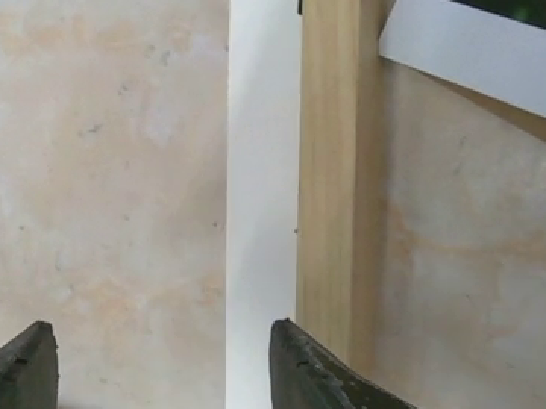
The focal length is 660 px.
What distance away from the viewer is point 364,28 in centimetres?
16.1

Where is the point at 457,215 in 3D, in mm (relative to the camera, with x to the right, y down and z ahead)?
(43, 3, 162)

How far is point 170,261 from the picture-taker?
0.21 meters

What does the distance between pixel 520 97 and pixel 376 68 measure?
0.108 ft

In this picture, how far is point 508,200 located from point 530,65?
0.03m

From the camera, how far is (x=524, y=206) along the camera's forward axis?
0.508ft

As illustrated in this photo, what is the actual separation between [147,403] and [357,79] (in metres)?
0.13

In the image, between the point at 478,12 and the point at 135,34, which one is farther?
the point at 135,34

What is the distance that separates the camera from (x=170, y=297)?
0.21 m

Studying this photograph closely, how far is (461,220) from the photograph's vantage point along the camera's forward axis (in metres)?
0.16

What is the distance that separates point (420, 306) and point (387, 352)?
0.050 ft

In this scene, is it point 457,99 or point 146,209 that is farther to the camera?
point 146,209

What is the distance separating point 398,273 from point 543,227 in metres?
0.04

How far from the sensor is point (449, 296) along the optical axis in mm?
164

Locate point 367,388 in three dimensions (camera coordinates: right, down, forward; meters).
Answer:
(0.015, 0.029, 0.104)

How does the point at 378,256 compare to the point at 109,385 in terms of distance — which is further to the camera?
the point at 109,385

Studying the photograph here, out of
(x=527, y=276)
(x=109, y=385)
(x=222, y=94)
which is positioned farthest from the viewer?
(x=109, y=385)

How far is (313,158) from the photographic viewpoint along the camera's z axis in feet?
0.55

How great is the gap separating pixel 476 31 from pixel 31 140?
162mm

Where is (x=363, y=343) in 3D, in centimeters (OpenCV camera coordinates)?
(2.2, 3.5, 16.8)

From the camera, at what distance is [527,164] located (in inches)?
6.07

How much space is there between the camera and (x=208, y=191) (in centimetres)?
19.9

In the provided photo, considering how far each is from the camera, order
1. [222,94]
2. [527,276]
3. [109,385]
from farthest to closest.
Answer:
[109,385] → [222,94] → [527,276]
